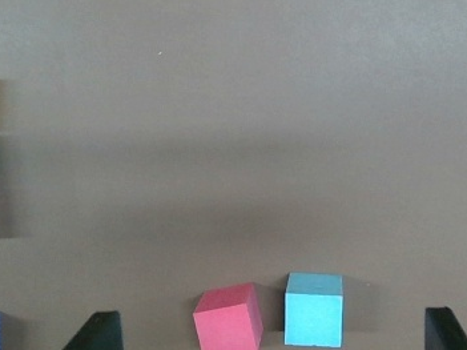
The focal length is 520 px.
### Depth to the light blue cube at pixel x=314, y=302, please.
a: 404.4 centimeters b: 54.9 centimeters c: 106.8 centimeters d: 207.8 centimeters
b

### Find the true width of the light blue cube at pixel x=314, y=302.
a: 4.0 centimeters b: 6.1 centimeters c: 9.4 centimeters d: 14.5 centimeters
b

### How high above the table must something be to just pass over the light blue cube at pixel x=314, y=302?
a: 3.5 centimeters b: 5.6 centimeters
b

